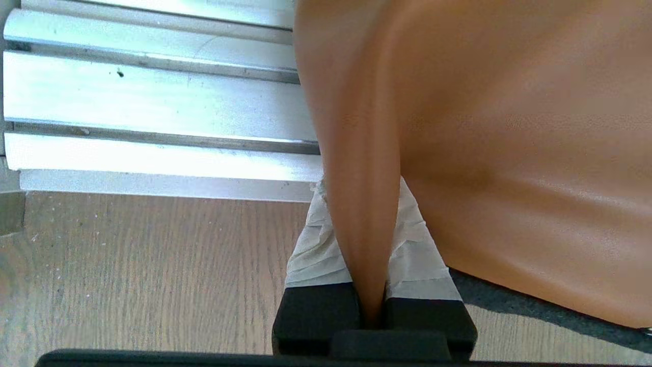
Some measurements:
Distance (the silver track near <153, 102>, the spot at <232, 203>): 10.0 centimetres.
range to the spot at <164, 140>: 19.5 centimetres.
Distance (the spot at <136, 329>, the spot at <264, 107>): 20.5 centimetres.
